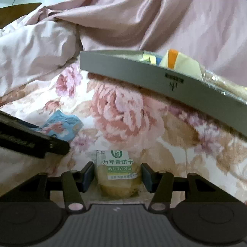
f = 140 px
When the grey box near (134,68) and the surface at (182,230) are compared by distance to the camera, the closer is the surface at (182,230).
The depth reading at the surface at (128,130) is 22cm.
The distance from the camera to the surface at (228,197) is 5cm.
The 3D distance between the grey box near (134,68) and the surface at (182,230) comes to 19cm.
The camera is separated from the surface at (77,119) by 23cm.
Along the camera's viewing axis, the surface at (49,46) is 31cm out.
